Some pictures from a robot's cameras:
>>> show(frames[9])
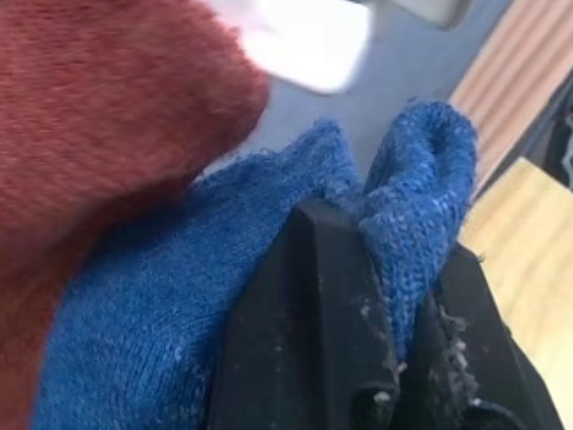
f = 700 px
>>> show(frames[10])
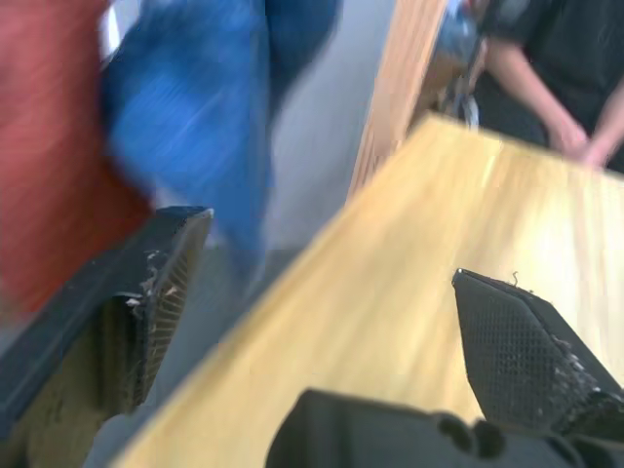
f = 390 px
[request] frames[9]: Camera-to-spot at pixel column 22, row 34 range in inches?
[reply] 3
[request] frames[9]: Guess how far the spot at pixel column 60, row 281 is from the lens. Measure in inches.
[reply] 4
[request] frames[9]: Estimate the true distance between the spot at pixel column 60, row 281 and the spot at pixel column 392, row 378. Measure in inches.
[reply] 2
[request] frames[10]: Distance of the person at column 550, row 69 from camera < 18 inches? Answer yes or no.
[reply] no
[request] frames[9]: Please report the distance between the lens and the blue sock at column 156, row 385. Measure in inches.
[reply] 3
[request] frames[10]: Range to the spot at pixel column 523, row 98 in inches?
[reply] 35
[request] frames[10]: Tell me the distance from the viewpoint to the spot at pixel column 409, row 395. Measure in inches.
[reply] 8
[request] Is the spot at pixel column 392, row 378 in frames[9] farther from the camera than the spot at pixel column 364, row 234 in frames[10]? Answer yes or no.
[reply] no
